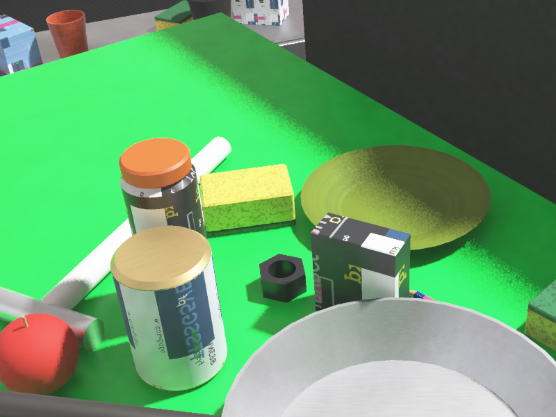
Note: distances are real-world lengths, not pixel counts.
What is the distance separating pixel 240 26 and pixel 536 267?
2.231ft

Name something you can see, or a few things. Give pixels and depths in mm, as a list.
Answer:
- can (170, 306): 554 mm
- sponge (247, 200): 748 mm
- plate (400, 192): 799 mm
- box (358, 261): 612 mm

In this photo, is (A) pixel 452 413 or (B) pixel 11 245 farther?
(B) pixel 11 245

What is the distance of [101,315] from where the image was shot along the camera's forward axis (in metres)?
0.686

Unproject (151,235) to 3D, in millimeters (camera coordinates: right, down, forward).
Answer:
(-95, 21, 589)

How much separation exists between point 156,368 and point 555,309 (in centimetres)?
30.7

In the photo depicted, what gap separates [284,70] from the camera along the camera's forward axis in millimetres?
1067

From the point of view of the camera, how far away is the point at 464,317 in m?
0.591

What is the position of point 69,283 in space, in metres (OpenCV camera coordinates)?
(-0.182, 0.066, 0.685)

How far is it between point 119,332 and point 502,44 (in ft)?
1.990

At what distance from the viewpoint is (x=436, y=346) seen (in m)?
0.602

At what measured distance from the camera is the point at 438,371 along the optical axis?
597mm

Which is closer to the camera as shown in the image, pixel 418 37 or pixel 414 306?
pixel 414 306

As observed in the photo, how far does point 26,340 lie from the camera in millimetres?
583

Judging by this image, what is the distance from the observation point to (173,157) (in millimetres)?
603

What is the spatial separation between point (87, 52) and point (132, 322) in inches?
27.60

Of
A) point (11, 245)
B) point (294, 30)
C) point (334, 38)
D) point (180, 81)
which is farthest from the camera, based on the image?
point (294, 30)

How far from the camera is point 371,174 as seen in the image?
825 mm
